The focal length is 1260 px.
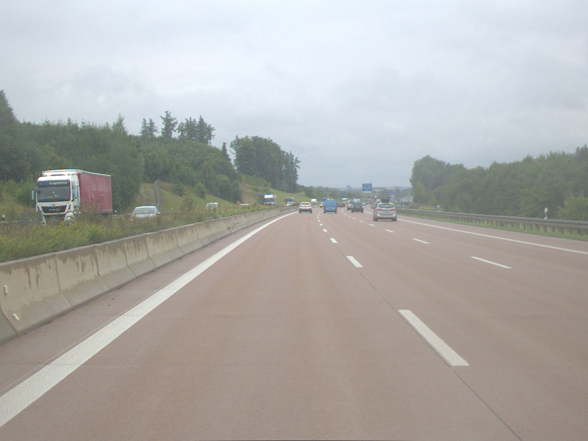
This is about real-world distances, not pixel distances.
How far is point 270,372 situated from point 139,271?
12.7 metres

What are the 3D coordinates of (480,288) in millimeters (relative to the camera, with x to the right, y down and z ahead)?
(3271, 1185, 22063)

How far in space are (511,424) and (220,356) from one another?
4.29 metres

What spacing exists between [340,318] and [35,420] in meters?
7.97

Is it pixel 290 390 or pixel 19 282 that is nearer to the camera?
pixel 290 390

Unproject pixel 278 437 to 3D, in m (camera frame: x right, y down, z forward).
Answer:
(-0.10, 1.41, 8.24)

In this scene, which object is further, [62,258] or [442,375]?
[62,258]

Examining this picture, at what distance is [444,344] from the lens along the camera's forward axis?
44.3 ft

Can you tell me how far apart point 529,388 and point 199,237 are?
2851 centimetres

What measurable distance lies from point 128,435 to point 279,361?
3.90 metres

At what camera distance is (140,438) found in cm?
806

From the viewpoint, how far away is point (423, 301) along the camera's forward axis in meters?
19.1

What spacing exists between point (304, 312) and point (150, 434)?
8879mm

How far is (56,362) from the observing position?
38.9 ft

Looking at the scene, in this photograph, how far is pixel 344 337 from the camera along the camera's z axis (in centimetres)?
1409

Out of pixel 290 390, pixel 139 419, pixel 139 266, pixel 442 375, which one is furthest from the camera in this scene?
pixel 139 266

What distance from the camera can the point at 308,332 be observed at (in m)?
14.7

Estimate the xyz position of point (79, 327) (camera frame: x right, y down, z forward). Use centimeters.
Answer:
(-253, 126, 1488)

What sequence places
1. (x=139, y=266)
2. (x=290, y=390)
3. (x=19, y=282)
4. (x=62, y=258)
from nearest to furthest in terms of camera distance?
(x=290, y=390) < (x=19, y=282) < (x=62, y=258) < (x=139, y=266)

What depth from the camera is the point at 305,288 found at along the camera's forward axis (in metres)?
21.9

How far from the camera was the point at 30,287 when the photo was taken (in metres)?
14.9

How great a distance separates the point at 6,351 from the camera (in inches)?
497

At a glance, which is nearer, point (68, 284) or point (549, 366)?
point (549, 366)
